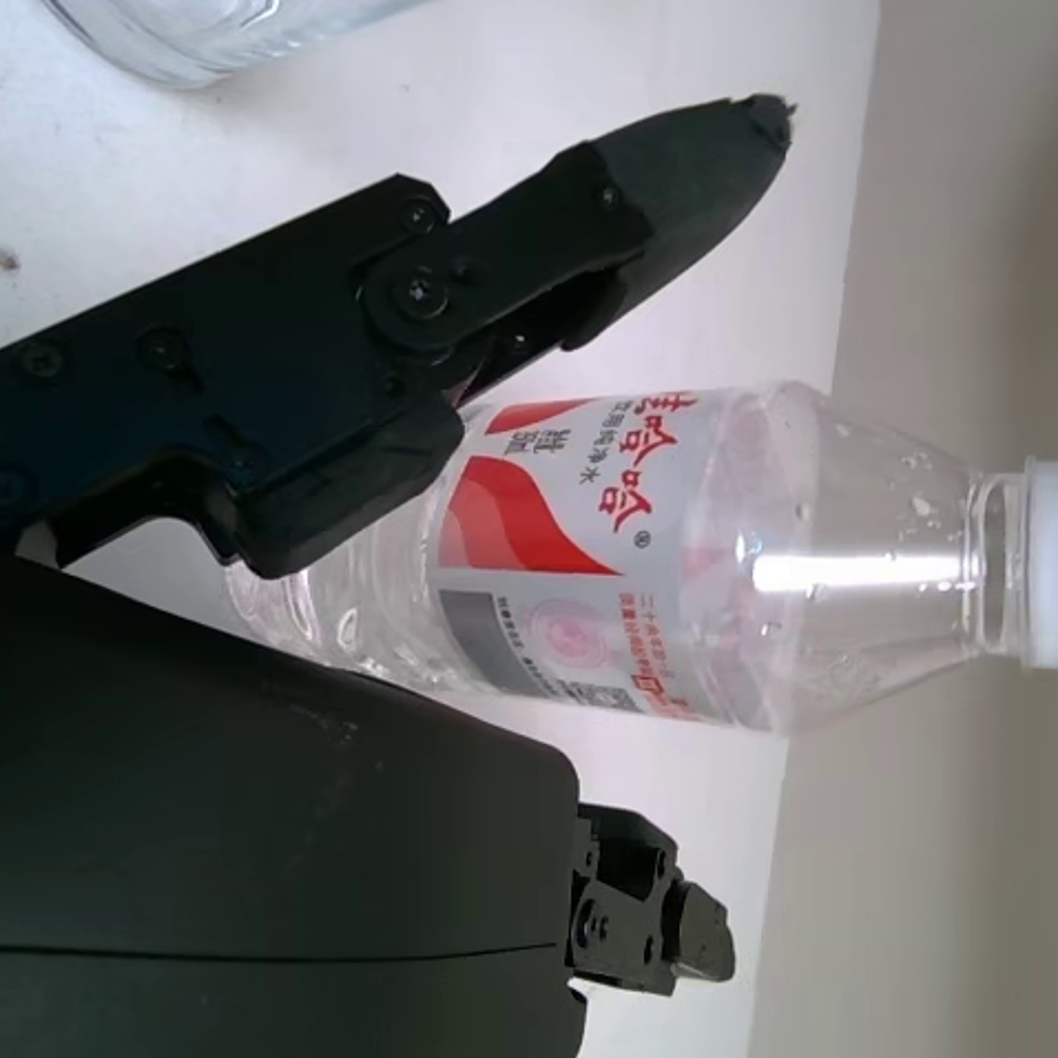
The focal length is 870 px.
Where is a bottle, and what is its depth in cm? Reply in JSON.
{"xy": [751, 558], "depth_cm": 12.3}
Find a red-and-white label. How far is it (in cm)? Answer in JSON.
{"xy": [558, 532], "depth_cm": 13.3}
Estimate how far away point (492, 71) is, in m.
0.26
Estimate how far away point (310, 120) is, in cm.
20.4
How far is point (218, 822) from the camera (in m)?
0.06
